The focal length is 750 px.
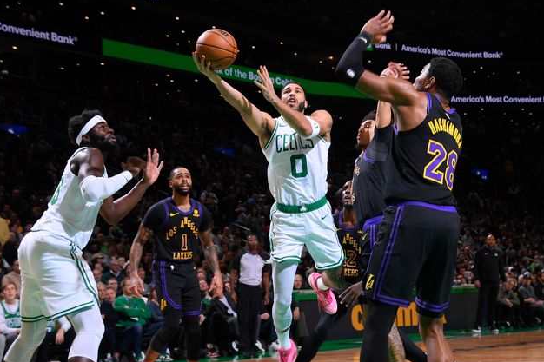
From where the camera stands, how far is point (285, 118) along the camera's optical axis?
617 cm

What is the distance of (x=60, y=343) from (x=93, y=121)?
20.7 ft

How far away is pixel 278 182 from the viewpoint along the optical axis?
7062 mm

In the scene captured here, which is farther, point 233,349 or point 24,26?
point 24,26

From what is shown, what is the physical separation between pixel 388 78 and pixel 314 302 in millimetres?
11347

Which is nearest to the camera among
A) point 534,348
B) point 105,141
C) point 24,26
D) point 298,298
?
point 105,141

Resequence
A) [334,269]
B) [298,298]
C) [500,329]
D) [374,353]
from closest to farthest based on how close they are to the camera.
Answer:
[374,353] → [334,269] → [298,298] → [500,329]

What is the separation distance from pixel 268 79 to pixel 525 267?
20642 millimetres

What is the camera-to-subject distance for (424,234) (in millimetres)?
4535

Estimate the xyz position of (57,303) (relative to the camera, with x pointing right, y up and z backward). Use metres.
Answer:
(-1.42, -0.81, -5.03)

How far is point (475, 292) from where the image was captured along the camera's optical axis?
1942 centimetres

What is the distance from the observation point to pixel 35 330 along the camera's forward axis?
5.28 metres

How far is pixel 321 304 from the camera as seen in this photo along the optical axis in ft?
24.1

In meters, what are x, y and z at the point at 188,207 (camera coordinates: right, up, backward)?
(-0.91, -0.29, -8.19)

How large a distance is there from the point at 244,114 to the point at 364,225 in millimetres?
1476

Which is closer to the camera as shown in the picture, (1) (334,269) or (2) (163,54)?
(1) (334,269)

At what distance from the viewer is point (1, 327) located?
10.6 meters

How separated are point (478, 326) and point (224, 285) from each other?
268 inches

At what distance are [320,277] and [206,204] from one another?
45.9 ft

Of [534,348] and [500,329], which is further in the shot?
[500,329]

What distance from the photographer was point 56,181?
19860mm

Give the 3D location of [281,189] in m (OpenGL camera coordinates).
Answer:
(0.09, -0.08, -7.05)

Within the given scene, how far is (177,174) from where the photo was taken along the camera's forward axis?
8191mm
